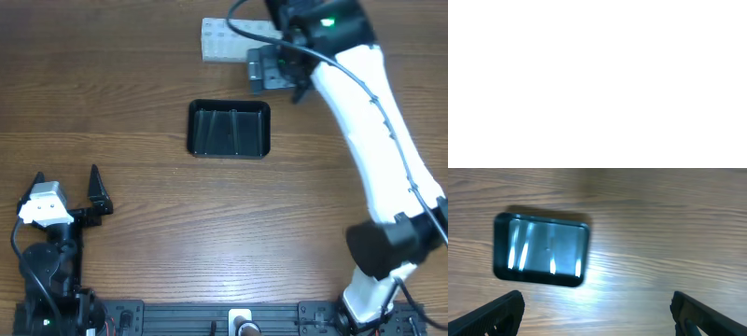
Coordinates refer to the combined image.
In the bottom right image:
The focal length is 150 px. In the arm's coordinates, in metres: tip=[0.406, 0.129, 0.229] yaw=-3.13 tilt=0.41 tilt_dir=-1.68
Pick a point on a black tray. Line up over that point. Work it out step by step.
Black tray: at (498, 252)
Going straight down, the gripper lands at: (592, 257)
Gap right in the image ≈ -0.191 m
Gap up in the image ≈ 0.010 m
Image right, in the arm's axes = (cos(yaw), sin(yaw)) = (cos(-3.13), sin(-3.13)) = (-1.000, -0.012)
Image up, in the arm's axes = (-sin(yaw), cos(yaw)) = (0.012, -1.000)
Move = gap right * image right + gap up * image up = -0.191 * (-1.000, -0.012) + 0.010 * (0.012, -1.000) = (0.191, -0.008) m
Target = tip + move = (0.406, 0.129) + (0.191, -0.008) = (0.597, 0.121) m
Length of the move = sqrt(0.191^2 + (-0.008)^2) = 0.191 m
Already lined up (within 0.02 m)? 0.191 >= 0.02, so no
